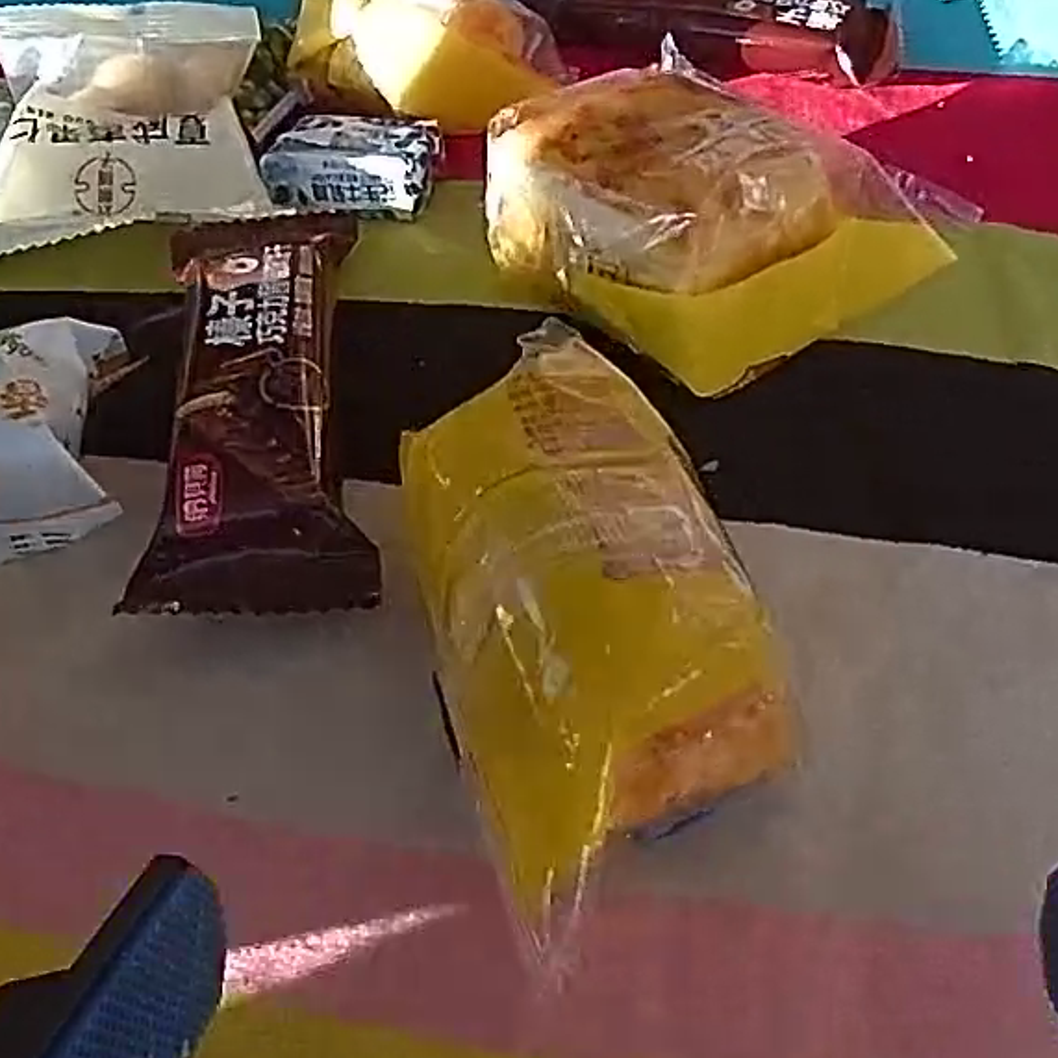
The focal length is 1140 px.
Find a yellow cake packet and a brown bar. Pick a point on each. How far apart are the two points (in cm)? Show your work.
Yellow cake packet: pixel (593, 595), depth: about 11.8 cm
Brown bar: pixel (254, 425), depth: about 16.4 cm
Gap across the image: about 5.8 cm
Depth gap = 16.4 - 11.8 = 4.6 cm
Straight-line distance = sqrt(gap across the image^2 + depth gap^2) = sqrt(5.8^2 + 4.6^2) = 7.4 cm
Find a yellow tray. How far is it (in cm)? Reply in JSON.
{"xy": [669, 195], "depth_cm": 16.7}
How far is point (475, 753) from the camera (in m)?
0.129
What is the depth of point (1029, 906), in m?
0.132
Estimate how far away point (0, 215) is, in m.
0.186
